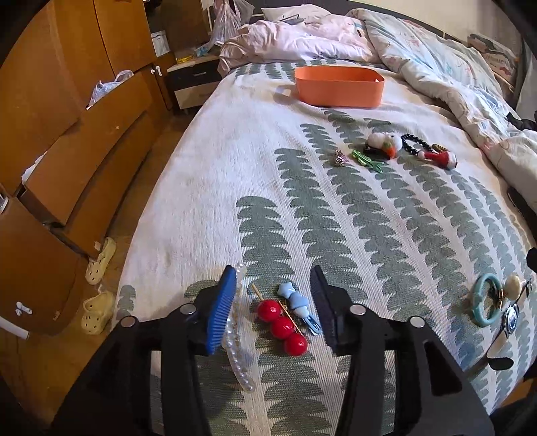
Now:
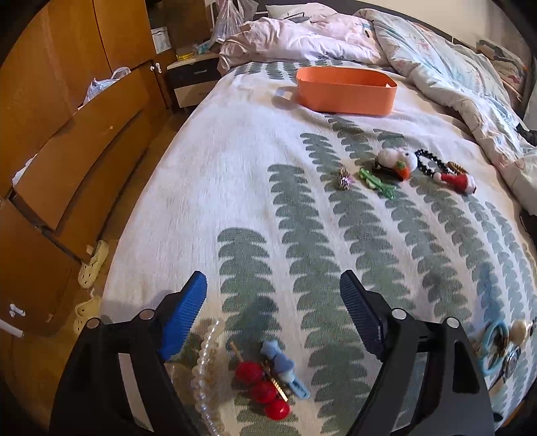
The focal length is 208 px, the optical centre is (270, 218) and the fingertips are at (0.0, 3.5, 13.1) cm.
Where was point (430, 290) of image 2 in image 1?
[420, 243]
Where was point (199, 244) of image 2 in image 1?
[220, 210]
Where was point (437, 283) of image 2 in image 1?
[425, 238]
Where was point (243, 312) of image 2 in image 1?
[261, 260]
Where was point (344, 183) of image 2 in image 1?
[339, 161]
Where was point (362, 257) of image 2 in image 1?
[358, 217]
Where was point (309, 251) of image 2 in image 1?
[313, 212]
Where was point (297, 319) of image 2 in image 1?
[307, 264]
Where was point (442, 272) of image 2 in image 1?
[429, 229]
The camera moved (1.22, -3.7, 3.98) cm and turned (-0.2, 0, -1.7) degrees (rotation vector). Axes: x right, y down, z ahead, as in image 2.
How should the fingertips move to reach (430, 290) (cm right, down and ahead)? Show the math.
In image 1: (420, 243)
Lens distortion: too large to triangulate
Depth: about 14.6 cm
Right of the camera: about 15.4 cm
Down from the camera: about 6.9 cm
From the fingertips = (right, down, depth) - fingertips = (15.4, 6.9, 14.6) - (0.0, 3.5, 13.1) = (15.4, 3.4, 1.5) cm
If I closed now, would that point be between the fingertips? no
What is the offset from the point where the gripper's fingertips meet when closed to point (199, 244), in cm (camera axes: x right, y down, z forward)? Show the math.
In image 1: (220, 210)
Lens distortion: small
With the camera's turn undone = (220, 210) rotated by (0.2, 0, 1.7) degrees = (220, 208)
Parallax in y = 208 - 244 = -36 px
Pixels from centre = 208 - 218 = -10 px
Depth = (focal length * move down - pixels from centre * move ahead) / parallax = (208 * (-3.7) - (-10) * 3.98) / (-36) = (-769.6 - (-39.8)) / (-36) = -729.8 / (-36) = 20.3 cm
Right of the camera: about -7.2 cm
Down from the camera: about 2.7 cm
From the fingertips = (right, down, depth) - fingertips = (-7.2, 2.7, 20.3) - (0.0, 3.5, 13.1) = (-7.2, -0.8, 7.2) cm
If I closed now, would that point be between the fingertips? no
